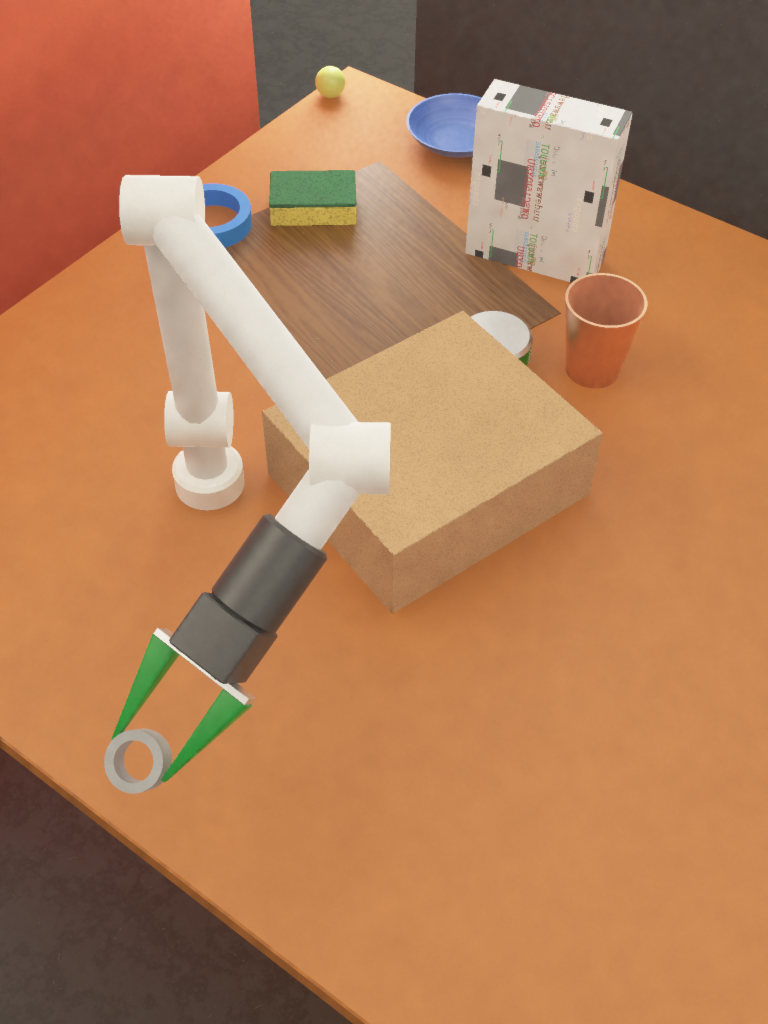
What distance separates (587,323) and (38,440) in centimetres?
60.2

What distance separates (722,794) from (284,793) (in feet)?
1.248

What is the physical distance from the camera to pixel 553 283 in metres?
1.458

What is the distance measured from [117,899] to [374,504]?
105.4cm

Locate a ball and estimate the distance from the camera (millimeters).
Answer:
[330, 82], 1673 millimeters

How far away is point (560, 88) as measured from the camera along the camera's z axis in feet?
5.872

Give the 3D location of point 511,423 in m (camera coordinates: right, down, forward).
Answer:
(0.126, -0.088, 1.180)

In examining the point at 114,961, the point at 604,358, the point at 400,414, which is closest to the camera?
the point at 400,414

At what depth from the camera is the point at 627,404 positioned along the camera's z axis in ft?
4.365

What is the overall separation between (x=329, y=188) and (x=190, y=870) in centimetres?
88.6

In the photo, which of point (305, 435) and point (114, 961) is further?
point (114, 961)

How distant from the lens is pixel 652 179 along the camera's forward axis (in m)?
1.794

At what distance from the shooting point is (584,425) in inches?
46.41

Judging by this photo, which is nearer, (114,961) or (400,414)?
(400,414)

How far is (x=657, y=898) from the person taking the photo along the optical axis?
978 millimetres

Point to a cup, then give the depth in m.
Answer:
[596, 343], 1.281 m

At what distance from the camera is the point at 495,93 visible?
1342 millimetres

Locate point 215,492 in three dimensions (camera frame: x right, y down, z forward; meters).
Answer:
(-0.170, -0.020, 1.206)

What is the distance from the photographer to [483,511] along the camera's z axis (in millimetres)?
1128
